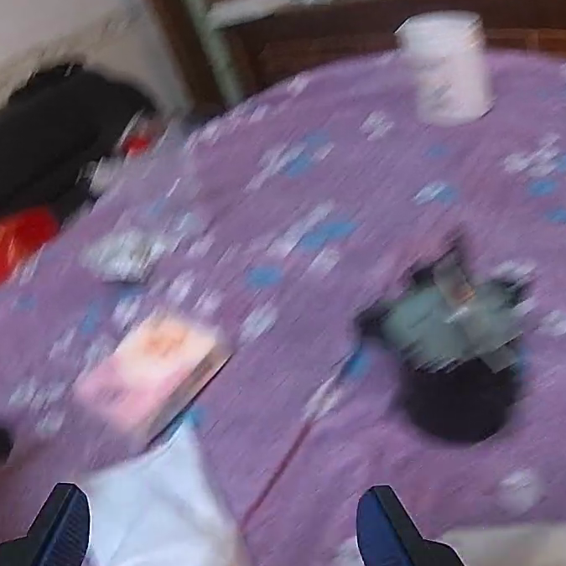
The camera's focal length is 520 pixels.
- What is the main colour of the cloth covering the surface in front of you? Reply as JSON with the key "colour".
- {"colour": "purple"}
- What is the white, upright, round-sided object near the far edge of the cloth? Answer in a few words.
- A white cup
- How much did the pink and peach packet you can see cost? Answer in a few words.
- Can't tell from the photo
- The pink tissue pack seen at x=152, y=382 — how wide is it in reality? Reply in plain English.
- It's about 8.1 cm across.
